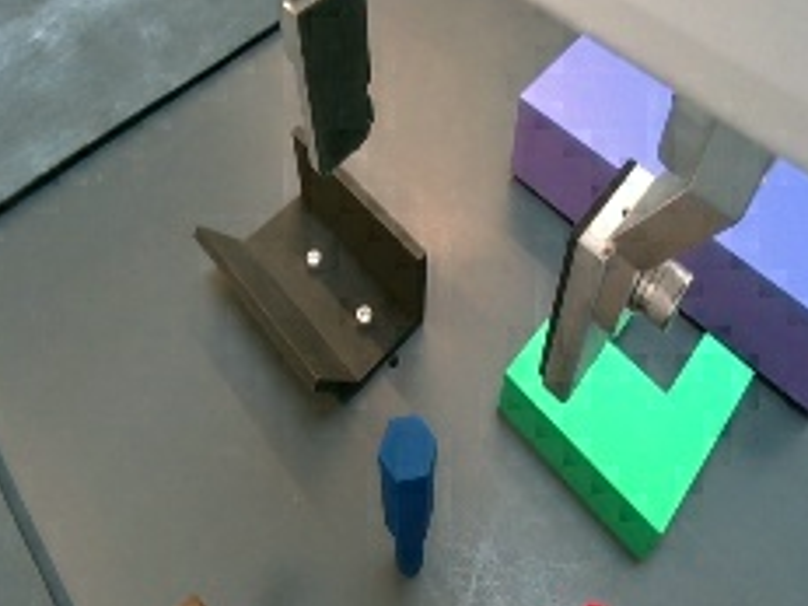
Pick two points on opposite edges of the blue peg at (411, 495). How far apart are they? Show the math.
Real span ≈ 1.9 cm
Endpoints: (383, 495), (431, 495)
Span in pixels = 431 - 383 = 48 px
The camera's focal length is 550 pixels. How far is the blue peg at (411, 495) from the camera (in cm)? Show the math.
Distance from the camera = focal length · real span / span in pixels = 550 · 1.9 / 48 = 21.8 cm
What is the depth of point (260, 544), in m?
0.292
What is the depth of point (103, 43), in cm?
42.0
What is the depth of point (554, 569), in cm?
28.7
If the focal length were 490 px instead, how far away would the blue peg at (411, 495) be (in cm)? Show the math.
Distance from the camera = focal length · real span / span in pixels = 490 · 1.9 / 48 = 19.4 cm
